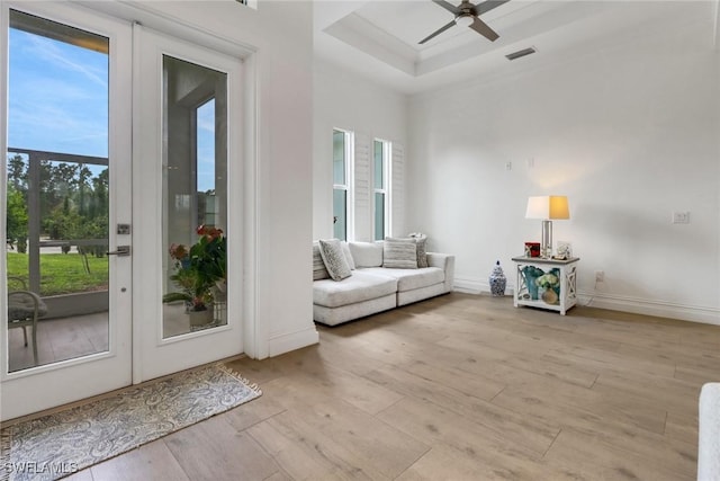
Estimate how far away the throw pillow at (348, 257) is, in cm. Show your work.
Edge pixels: (343, 241), (353, 270)
True size ≈ 39.8 cm
Apparent size = sqrt((353 - 343)^2 + (270 - 241)^2) = 31 px
Focal length ≈ 360 px
Depth = focal length * true size / apparent size = 360 * 39.8 / 31 = 462.2 cm
